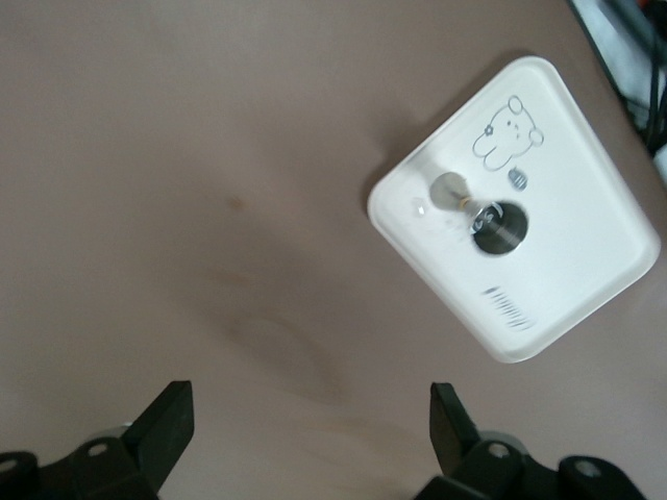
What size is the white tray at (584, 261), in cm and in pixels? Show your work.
Actual size ≈ 23.1 cm
Edge pixels: (437, 295), (602, 146)
Size in the image = √((602 - 437)² + (295 - 146)²) = 222 px
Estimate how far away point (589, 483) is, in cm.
9.1
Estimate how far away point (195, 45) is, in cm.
34.3
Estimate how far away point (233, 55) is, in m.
0.350
